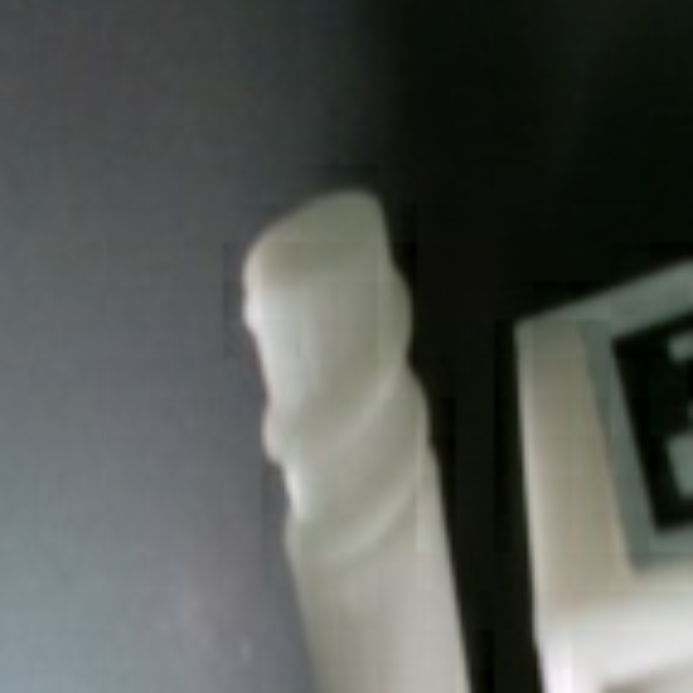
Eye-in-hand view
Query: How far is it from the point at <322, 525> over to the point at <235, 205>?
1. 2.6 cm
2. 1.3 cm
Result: 1. 2.6 cm
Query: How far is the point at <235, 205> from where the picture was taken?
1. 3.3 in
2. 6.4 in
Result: 1. 3.3 in
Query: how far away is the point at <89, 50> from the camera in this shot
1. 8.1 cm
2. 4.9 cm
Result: 1. 8.1 cm
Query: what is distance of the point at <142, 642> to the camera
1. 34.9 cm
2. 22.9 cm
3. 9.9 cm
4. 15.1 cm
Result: 3. 9.9 cm
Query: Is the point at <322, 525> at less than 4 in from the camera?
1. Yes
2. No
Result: 1. Yes
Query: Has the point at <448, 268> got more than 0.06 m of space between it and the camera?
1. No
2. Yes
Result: 2. Yes
